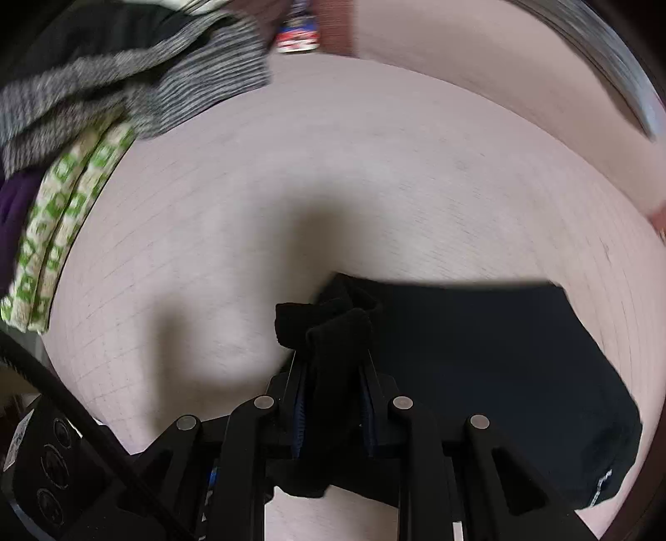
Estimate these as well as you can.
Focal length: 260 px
distance from point 233,144 to point 428,169 in cm?
Answer: 22.6 cm
Compared with point 224,399, is point 313,402 closer to the camera? Return a boolean.
Answer: true
How much distance separates the camera from point 428,169 in cm?
Answer: 22.1 cm
How much further from the lens than point 232,326 is point 366,90 in cm?
Answer: 3.7 cm
